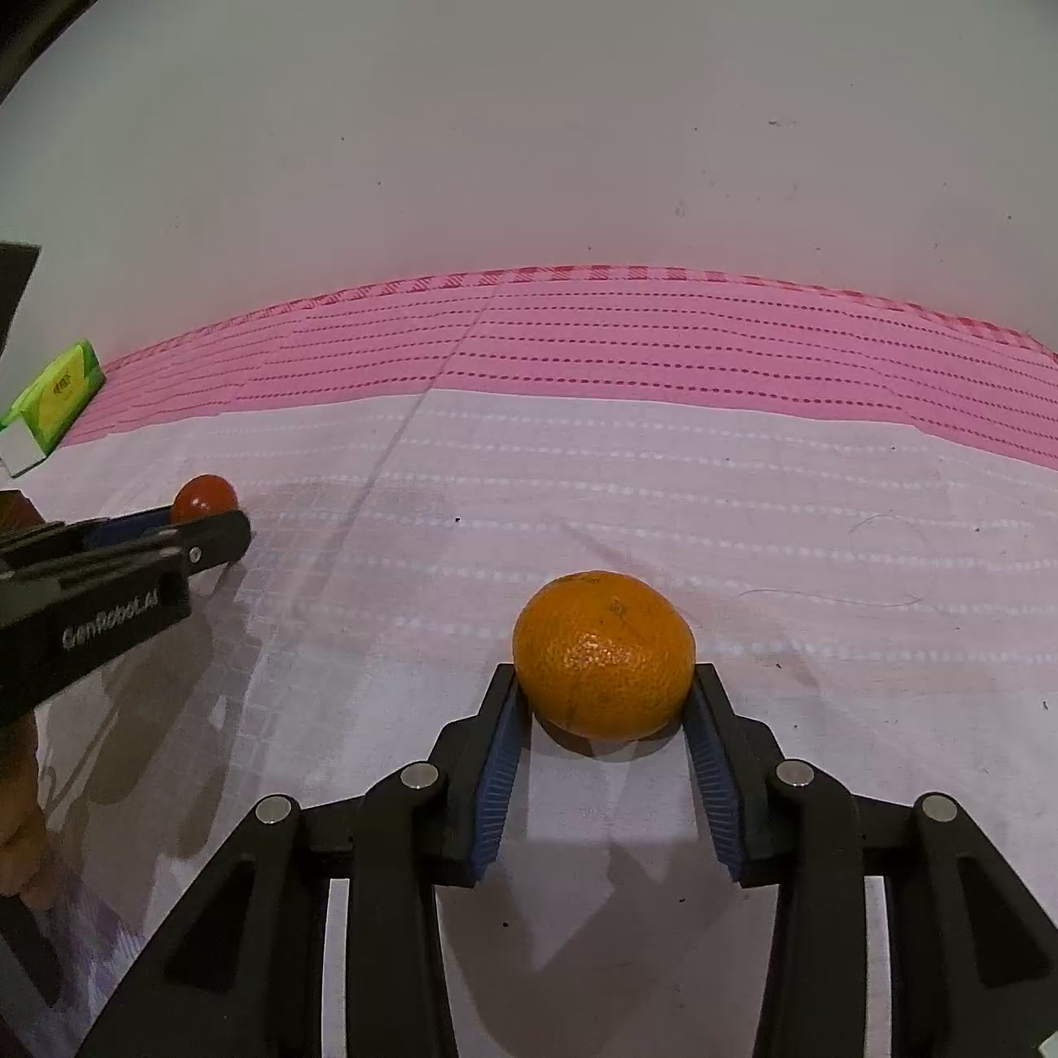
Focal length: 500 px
How wide does the orange measure, in inches?
Answer:
1.6 inches
Estimate the distance that separates the tomato at x=203, y=496 and the orange at x=604, y=688. I need it in inches.
Answer:
6.6 inches
What is the depth value of the orange, in inches?
Answer:
4.0 inches
